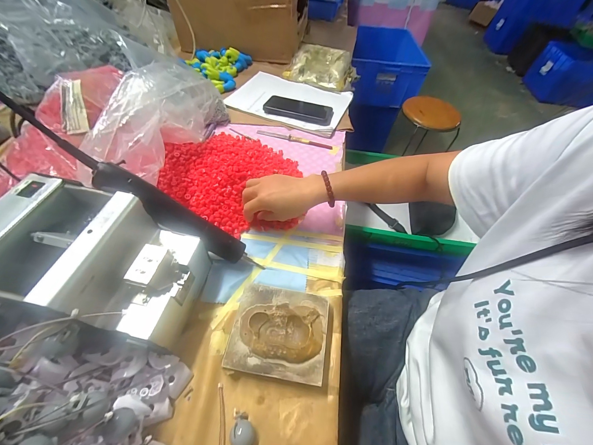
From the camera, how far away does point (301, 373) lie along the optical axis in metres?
0.283

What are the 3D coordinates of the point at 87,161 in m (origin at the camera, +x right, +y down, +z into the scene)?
(-0.246, -0.071, 0.294)

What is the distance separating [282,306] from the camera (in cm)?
32.1

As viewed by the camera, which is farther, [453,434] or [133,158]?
[133,158]

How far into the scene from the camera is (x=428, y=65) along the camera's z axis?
1.408 metres

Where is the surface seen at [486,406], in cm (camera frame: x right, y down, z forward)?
(16.2, 15.7, 21.3)

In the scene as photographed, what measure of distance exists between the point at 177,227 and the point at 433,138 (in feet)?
5.903

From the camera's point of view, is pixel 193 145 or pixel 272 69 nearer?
pixel 193 145

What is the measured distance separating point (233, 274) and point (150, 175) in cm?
18.8

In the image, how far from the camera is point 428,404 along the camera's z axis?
0.296 m

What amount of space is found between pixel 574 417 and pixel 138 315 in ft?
1.189

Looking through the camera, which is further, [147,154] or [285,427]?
[147,154]

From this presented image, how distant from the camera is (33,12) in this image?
0.547 m

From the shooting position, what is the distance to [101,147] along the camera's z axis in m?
0.337

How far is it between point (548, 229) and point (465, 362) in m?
0.142

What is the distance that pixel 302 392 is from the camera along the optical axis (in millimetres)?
294

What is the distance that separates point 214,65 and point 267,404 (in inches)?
35.03

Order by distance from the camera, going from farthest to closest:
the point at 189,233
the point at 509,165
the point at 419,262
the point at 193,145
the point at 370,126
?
the point at 370,126 → the point at 419,262 → the point at 193,145 → the point at 189,233 → the point at 509,165

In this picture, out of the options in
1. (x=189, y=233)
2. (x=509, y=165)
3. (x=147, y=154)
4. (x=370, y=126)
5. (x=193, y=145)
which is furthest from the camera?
(x=370, y=126)

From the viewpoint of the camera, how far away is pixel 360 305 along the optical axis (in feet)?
1.323

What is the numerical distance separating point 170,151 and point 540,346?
0.598m

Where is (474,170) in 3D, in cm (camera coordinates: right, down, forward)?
(20.6, -6.0, 28.9)

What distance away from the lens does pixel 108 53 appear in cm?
66.9
